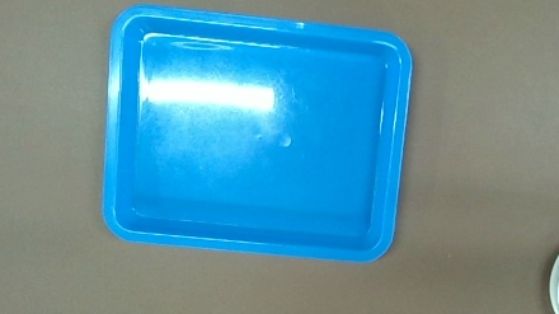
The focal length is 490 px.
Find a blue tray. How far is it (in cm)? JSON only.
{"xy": [255, 136], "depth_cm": 58.3}
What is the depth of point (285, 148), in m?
0.586
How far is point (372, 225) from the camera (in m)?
0.595
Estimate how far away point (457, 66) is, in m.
0.588
